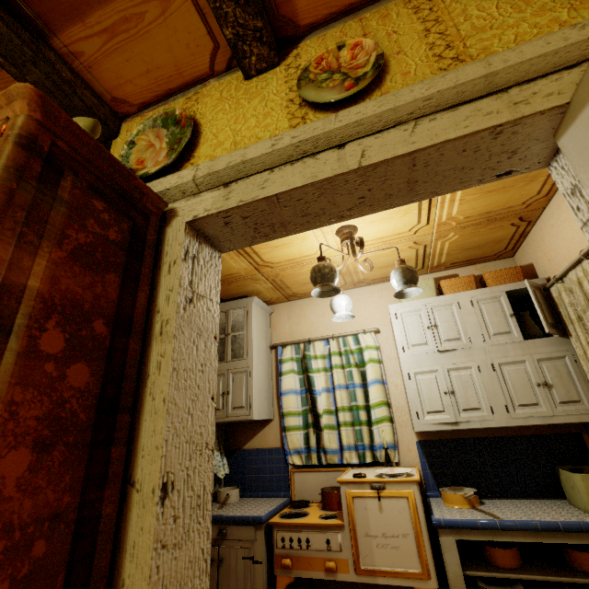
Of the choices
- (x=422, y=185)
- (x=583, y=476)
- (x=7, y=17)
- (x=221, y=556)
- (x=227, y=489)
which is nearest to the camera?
(x=422, y=185)

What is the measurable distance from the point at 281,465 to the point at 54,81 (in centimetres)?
335

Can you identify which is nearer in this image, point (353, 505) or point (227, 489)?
point (353, 505)

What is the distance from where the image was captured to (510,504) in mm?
2227

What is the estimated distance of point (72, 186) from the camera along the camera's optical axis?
0.73 meters

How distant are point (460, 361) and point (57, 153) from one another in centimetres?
280

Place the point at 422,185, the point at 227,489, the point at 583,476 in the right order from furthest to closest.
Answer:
the point at 227,489
the point at 583,476
the point at 422,185

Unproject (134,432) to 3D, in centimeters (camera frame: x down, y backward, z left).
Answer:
(35, -76, 41)

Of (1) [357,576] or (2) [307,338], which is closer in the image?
(1) [357,576]

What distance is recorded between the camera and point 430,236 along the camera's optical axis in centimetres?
263

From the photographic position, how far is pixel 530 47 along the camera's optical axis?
727 mm

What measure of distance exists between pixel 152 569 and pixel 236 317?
9.10 feet

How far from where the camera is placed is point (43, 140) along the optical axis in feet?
2.23

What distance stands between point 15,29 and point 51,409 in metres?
1.37

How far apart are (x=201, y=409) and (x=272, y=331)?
2.83 metres

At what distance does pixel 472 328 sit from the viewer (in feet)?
8.34

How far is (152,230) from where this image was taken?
96 centimetres

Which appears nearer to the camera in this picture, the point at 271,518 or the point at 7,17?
the point at 7,17

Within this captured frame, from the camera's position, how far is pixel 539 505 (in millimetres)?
2156

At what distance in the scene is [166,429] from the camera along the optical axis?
738 millimetres

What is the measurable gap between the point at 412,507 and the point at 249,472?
5.70 ft

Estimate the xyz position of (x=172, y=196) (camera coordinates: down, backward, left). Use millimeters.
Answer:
(-345, -1037, 429)

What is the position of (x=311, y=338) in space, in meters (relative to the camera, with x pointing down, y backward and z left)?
(0.50, -3.38, -0.20)
